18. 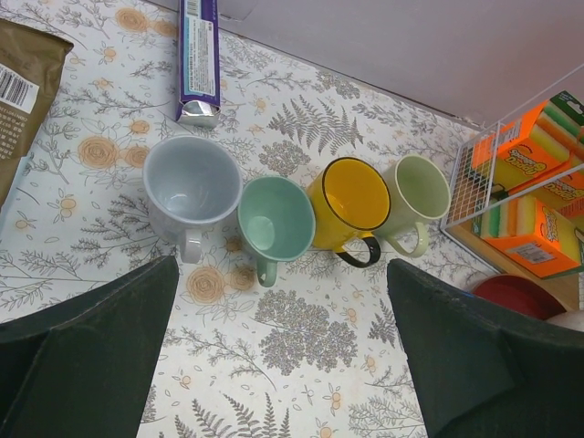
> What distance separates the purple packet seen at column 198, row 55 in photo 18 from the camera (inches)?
About 16.9 in from the camera.
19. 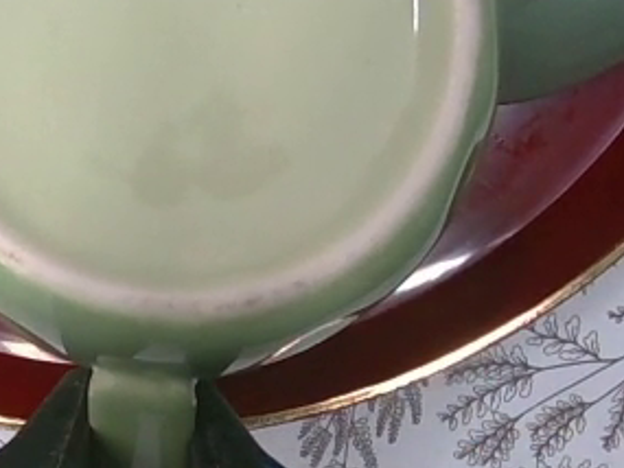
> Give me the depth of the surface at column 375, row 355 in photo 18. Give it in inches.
Somewhere near 16.8 in.
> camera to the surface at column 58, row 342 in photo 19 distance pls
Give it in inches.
Looks like 4.0 in.
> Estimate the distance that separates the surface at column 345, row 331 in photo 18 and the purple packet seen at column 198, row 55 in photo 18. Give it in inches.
The distance is about 14.7 in.
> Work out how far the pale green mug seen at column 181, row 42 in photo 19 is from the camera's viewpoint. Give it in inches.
Roughly 4.0 in.
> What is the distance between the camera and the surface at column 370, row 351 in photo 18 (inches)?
Roughly 16.7 in from the viewpoint.
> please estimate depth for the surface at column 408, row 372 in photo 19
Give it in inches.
Depth: 7.0 in.
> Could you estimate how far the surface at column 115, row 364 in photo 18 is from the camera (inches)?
The surface at column 115, row 364 in photo 18 sits about 3.8 in away.
